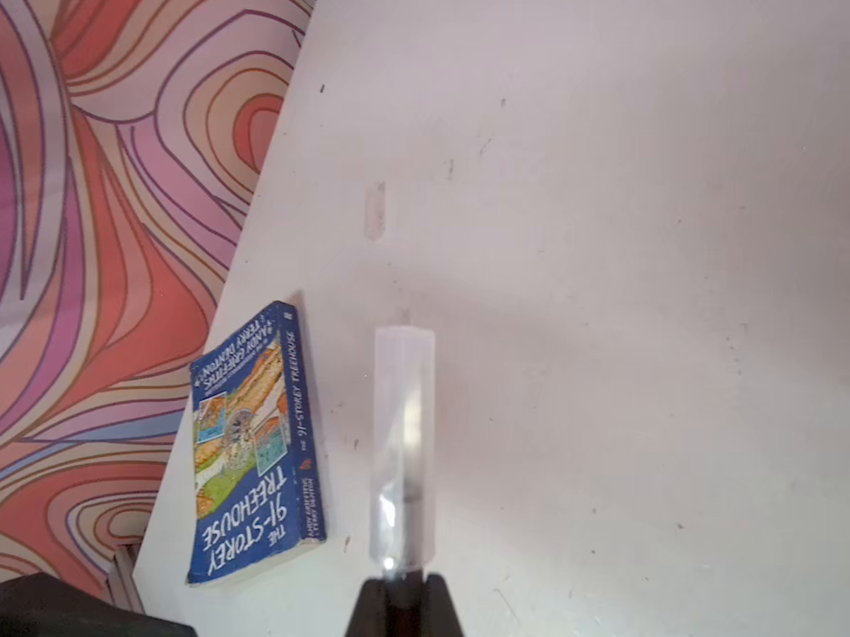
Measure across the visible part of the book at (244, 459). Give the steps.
Physical size ≈ 19.5 cm
Opposite edges: (229, 337), (257, 563)
Size in the image = √((257 - 229)² + (563 - 337)²) = 228 px
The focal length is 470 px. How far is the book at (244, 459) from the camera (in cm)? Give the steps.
Depth = focal length × physical size / size in the image = 470 × 19.5 / 228 = 40.2 cm
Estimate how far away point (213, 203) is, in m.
0.601
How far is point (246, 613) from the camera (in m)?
0.397
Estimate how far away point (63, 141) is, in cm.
49.4
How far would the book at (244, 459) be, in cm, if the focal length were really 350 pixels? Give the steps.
Depth = focal length × physical size / size in the image = 350 × 19.5 / 228 = 29.9 cm
